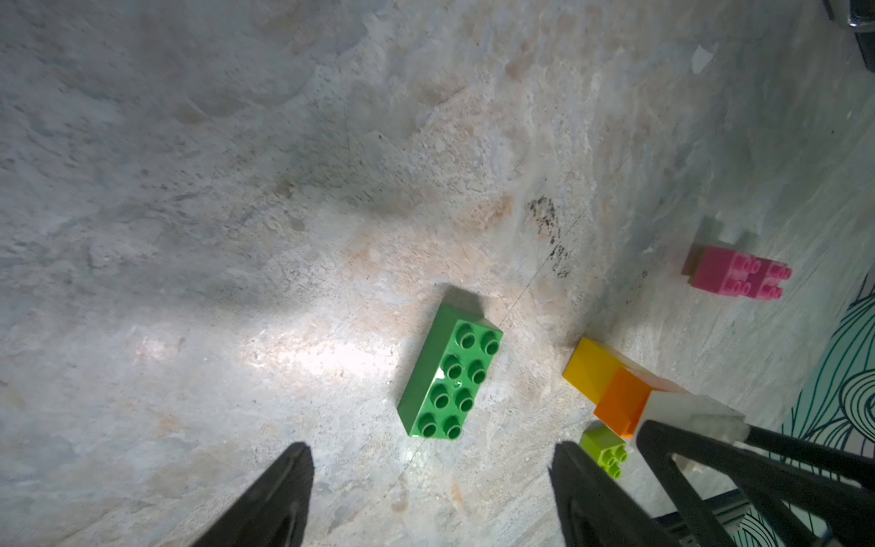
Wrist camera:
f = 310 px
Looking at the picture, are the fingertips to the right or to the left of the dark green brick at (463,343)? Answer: left
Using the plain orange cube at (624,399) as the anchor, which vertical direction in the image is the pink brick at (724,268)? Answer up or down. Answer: up
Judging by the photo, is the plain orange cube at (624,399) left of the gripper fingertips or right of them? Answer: right
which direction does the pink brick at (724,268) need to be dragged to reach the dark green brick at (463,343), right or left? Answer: left
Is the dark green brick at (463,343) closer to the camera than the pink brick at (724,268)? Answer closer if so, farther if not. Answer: closer
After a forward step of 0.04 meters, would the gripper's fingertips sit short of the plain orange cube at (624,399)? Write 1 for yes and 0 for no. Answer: 1
